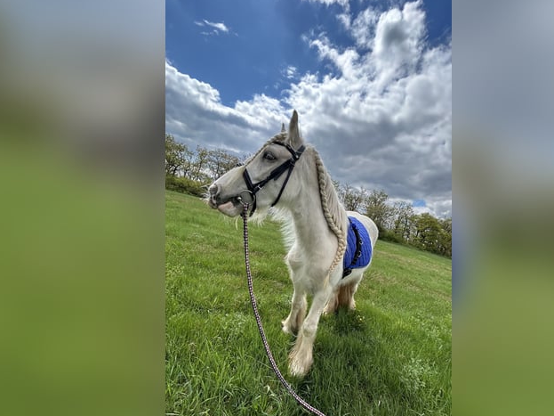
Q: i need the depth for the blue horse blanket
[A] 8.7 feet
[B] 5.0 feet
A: A
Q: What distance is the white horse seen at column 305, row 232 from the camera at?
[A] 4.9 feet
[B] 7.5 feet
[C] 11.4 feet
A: B
